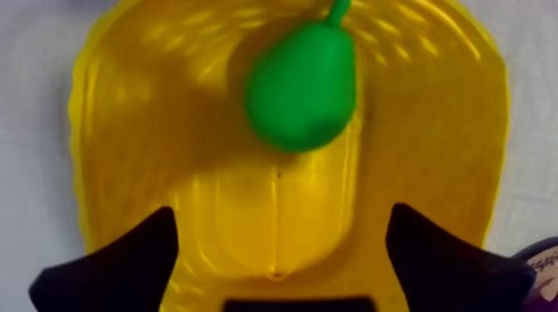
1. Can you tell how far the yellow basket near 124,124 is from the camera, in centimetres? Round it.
14 cm
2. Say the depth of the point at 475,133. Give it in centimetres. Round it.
14 cm
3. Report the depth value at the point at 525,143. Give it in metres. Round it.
0.25 m
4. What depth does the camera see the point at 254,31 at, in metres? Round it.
0.18 m
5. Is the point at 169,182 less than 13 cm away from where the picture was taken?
nope
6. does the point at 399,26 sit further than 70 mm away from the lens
yep
